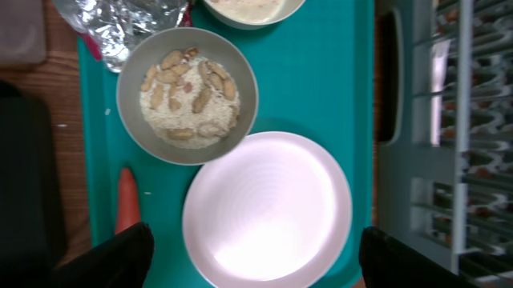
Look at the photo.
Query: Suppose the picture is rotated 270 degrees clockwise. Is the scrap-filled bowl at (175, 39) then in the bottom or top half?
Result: Bottom
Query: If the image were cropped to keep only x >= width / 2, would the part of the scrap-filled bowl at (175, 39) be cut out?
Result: Yes
